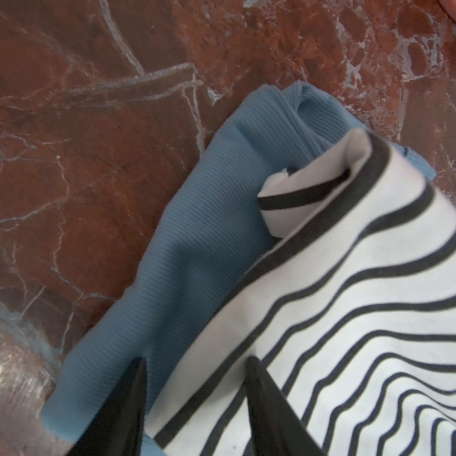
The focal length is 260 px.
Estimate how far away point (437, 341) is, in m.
0.096
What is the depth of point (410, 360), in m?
0.111
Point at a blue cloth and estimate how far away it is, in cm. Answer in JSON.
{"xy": [207, 237], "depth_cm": 10.3}
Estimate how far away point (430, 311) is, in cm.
8.7
